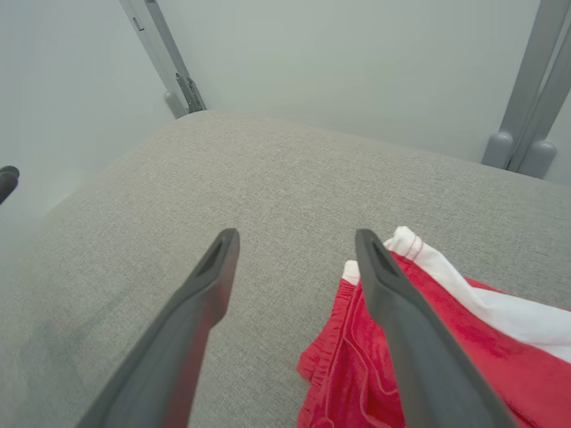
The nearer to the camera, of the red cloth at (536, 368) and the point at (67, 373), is the red cloth at (536, 368).
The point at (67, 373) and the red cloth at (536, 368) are 35.7 cm apart.
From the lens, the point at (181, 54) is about 98.5 cm away.
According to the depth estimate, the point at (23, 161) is 70.8 cm from the camera.
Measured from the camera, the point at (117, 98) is 85.2 cm away.
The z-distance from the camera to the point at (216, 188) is 37.2 cm.
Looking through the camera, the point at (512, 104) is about 48.6 cm away.
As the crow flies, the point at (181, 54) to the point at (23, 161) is 58.0 cm.
